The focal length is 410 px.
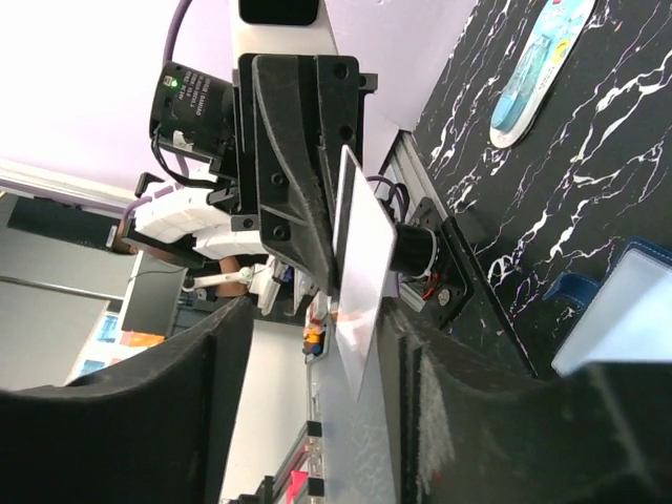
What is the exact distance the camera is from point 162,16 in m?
0.580

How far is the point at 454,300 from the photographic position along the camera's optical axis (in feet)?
1.497

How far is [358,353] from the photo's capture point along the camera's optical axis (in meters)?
0.150

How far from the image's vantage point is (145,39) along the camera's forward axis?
0.600 m

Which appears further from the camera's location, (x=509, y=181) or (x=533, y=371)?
(x=509, y=181)

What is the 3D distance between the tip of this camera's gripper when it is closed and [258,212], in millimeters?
108

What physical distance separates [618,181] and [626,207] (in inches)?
0.91

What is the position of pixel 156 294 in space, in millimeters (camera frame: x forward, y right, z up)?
(1016, -444, -95)

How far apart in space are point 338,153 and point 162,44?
54.8 cm

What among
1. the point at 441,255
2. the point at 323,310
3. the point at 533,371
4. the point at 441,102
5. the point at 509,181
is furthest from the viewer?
the point at 323,310

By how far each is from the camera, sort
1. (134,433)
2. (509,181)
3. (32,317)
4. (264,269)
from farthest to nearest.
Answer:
(32,317) > (264,269) > (509,181) > (134,433)

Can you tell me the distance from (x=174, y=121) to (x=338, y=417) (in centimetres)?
59.9

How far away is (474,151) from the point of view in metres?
0.499

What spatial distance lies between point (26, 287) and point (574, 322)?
3291mm

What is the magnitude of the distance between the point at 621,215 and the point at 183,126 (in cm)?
30.9

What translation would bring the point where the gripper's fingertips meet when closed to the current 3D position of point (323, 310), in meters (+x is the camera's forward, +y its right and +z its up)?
(0.807, -0.022, -0.109)

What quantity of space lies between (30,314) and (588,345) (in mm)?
3214

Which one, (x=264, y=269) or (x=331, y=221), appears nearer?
(x=331, y=221)

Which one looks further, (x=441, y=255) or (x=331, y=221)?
(x=441, y=255)

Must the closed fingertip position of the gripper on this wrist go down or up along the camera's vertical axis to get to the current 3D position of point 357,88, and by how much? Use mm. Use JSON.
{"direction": "up", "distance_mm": 102}

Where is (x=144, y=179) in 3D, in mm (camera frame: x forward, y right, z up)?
(506, -237, 95)

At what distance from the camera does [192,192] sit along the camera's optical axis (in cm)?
41.9

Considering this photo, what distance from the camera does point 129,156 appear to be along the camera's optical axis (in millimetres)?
727

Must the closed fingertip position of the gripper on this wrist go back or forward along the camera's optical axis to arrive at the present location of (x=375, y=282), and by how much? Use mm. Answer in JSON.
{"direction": "back", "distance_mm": 24}

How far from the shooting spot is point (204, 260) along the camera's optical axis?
0.571m

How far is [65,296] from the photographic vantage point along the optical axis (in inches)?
108.99

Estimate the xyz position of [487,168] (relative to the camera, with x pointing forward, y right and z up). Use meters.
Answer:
(0.463, 0.170, 0.098)
